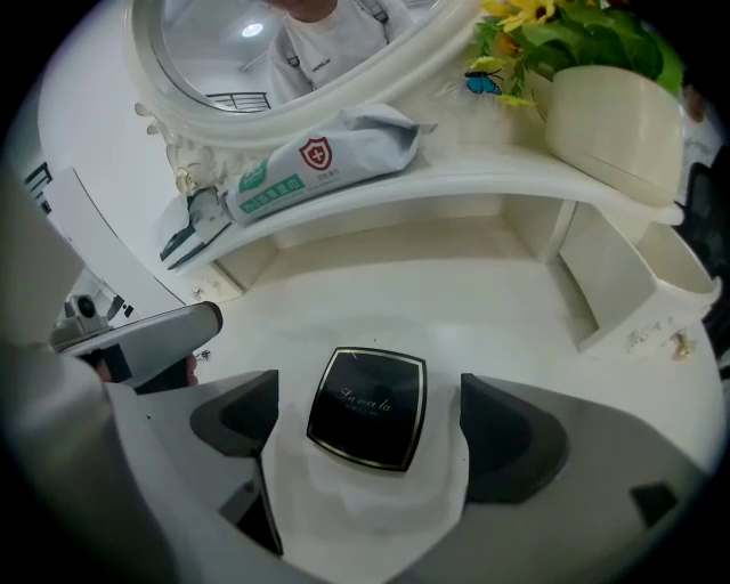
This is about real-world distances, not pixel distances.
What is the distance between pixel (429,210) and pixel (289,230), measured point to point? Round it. A string stretched from pixel (429,210) to pixel (289,230) would measure 22 cm.
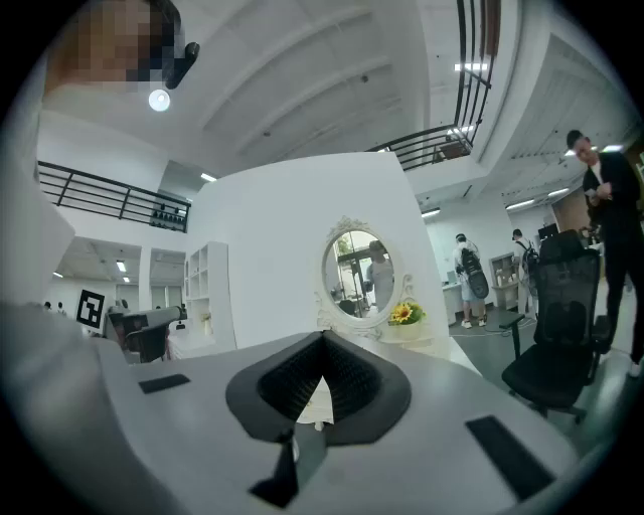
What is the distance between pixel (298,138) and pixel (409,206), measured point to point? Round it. A string stretched from pixel (298,138) to pixel (409,206) would measure 489 cm.
